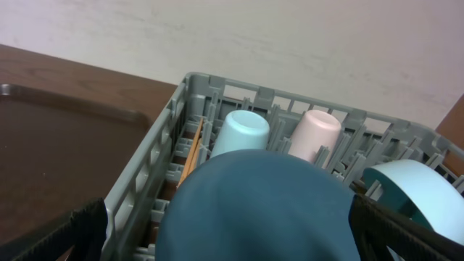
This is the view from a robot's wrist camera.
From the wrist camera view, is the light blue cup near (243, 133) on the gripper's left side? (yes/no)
no

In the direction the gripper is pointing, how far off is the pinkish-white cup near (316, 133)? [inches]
9.3 in

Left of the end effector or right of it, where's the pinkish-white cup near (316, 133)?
right

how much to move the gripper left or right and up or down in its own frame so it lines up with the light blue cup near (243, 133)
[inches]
right by 0.6 in, down by 1.8 in

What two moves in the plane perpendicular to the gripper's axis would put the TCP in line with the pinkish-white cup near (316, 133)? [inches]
right by 4.8 in, down by 2.9 in

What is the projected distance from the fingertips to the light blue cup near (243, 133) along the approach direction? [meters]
0.174 m

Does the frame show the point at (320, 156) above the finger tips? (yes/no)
yes

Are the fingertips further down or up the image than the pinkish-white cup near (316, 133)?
down

